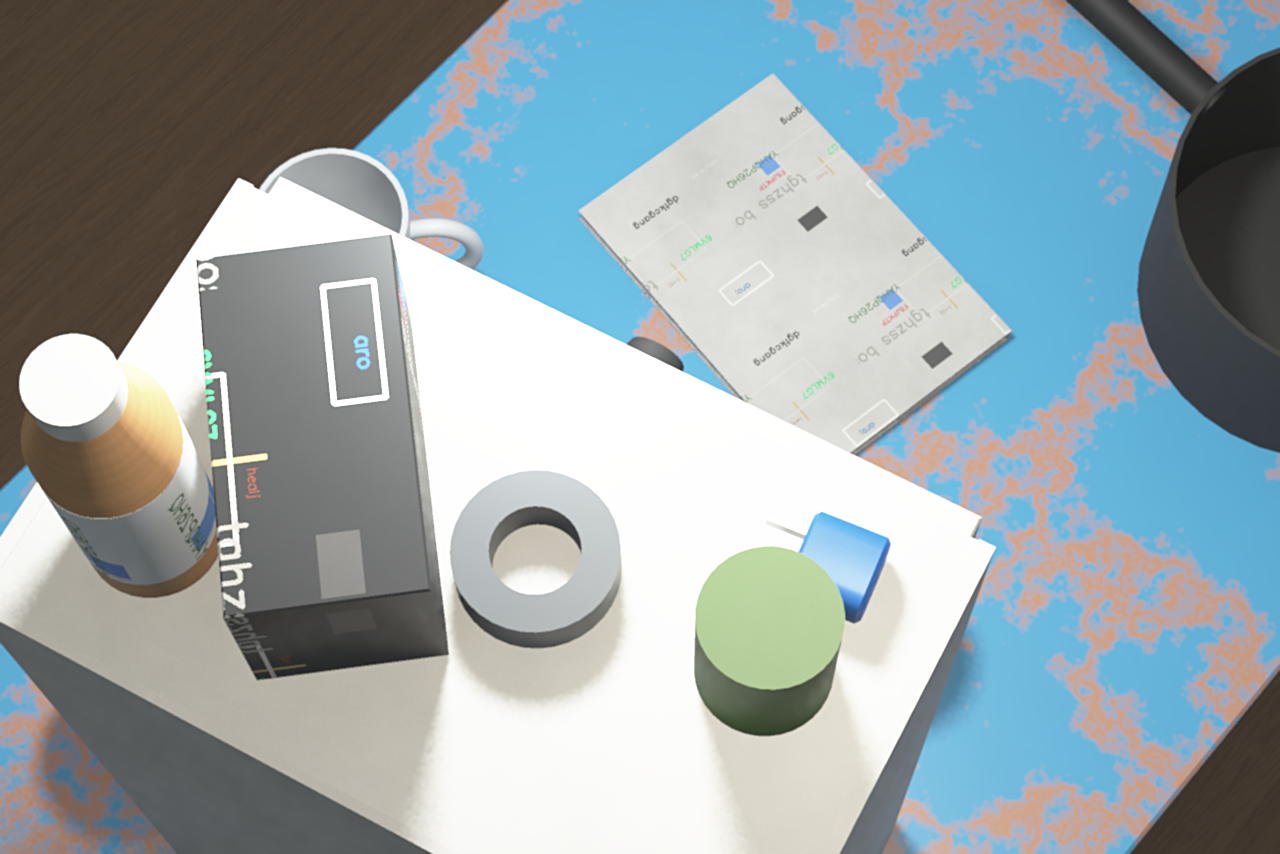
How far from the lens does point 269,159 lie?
7.485 ft

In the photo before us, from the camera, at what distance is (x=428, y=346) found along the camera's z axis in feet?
2.999

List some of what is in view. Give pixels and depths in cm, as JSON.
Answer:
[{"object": "bottle", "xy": [117, 467], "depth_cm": 78.3}, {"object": "plug", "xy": [843, 556], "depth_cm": 86.2}]

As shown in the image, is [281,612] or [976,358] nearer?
[281,612]

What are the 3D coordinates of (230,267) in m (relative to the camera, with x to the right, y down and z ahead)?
(-0.138, -0.054, 0.847)

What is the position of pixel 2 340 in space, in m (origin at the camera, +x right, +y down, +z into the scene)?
(-0.561, -0.076, 2.217)

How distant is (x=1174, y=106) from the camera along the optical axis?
145.5 cm

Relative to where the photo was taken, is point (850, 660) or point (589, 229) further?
point (589, 229)

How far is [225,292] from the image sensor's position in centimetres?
84.4

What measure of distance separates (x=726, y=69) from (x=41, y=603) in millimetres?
697

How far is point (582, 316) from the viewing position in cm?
140.9

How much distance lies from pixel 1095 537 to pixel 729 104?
32.5 centimetres

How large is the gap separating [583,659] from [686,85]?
0.658 meters

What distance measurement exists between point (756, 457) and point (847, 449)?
47.5 cm

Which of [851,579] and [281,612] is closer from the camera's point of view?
[281,612]

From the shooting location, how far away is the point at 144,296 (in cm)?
223.2

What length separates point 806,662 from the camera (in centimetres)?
80.8

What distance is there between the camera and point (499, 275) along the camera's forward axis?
4.657 ft
